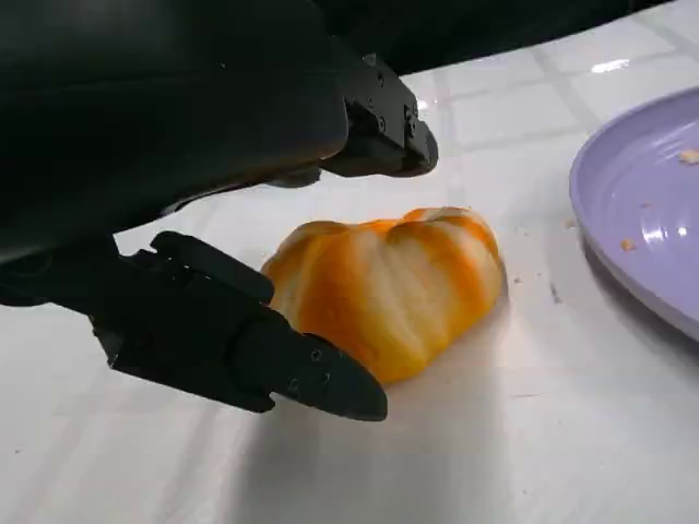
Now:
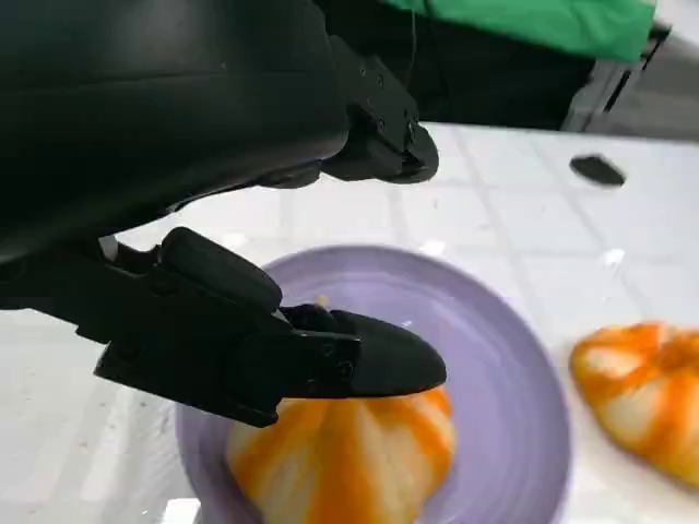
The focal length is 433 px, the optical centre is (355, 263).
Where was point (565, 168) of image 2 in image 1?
out of view
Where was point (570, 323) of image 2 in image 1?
out of view
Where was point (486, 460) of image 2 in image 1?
out of view
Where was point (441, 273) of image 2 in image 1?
out of view
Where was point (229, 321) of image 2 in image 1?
on the gripper
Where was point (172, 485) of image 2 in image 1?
[608, 360]
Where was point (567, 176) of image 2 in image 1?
out of view
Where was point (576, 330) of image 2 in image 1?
out of view
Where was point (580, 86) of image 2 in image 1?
out of view
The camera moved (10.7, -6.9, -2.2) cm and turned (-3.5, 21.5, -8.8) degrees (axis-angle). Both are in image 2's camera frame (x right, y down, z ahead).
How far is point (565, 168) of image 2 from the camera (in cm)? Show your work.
In image 1: out of view, so can't triangulate
Estimated depth: about 44.4 cm
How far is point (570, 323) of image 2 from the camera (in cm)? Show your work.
In image 1: out of view, so can't triangulate
Estimated depth: about 29.4 cm
